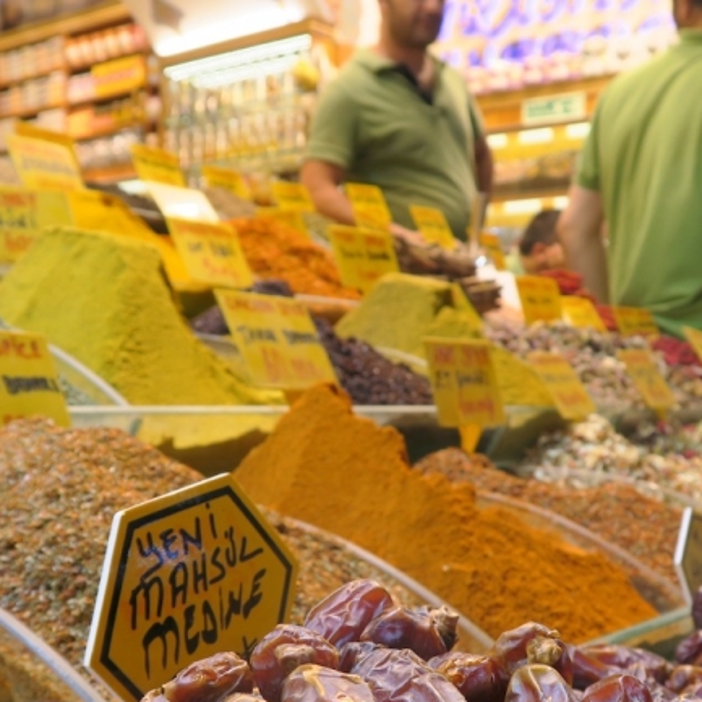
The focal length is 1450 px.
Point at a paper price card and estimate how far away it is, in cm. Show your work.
Pixel: (185, 586)
Opposite edges: (94, 672), (261, 514)
Size in pixels = √((261 − 94)² + (672 − 514)²) = 230 px
Real size ≈ 10.5 cm
Distance from the camera = focal length × real size ÷ size in pixels = 1450 × 10.5 ÷ 230 = 66.2 cm
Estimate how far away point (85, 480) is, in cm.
80.5
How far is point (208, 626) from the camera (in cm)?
67.4
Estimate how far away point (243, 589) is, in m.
0.693
